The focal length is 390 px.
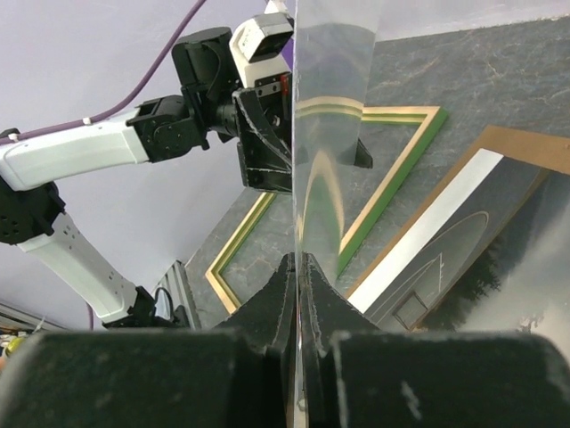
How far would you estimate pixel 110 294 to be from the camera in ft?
2.070

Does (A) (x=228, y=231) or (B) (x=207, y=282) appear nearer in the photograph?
(B) (x=207, y=282)

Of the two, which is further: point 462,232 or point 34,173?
point 34,173

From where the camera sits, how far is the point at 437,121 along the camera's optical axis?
540 millimetres

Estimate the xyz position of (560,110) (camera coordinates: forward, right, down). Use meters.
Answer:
(0.410, 0.306, -0.115)

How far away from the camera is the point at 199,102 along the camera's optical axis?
0.449m

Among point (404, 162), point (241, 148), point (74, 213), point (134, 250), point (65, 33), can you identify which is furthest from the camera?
point (134, 250)

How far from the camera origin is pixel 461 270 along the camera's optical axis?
0.377m

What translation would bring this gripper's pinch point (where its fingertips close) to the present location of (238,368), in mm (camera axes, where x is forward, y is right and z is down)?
(-114, -10, -4)

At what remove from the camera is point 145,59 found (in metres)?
0.856

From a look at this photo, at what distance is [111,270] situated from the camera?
2.130 feet

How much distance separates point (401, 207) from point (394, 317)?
6.47 inches

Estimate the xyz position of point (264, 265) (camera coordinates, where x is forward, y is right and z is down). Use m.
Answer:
(0.691, -0.036, 0.091)

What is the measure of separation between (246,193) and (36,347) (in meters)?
0.905

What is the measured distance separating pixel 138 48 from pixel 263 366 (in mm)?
938

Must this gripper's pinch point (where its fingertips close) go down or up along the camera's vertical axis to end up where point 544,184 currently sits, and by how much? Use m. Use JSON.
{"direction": "up", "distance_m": 0.047}

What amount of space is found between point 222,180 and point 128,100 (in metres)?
0.426

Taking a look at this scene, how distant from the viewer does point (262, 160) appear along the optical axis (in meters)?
0.390

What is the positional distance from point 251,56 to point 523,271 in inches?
12.44

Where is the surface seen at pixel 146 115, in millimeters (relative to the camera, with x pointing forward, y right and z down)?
(454, -160, -114)

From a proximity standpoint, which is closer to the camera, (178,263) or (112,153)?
(112,153)

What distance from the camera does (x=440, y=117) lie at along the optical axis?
1.772ft

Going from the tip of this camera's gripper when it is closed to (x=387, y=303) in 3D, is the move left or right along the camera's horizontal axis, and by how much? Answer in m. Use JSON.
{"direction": "right", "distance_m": 0.111}

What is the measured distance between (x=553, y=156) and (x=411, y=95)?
0.313 meters

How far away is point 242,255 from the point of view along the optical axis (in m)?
0.773

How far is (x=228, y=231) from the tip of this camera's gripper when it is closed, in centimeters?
75.5

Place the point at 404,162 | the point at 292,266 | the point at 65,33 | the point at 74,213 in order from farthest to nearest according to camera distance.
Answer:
1. the point at 74,213
2. the point at 65,33
3. the point at 404,162
4. the point at 292,266
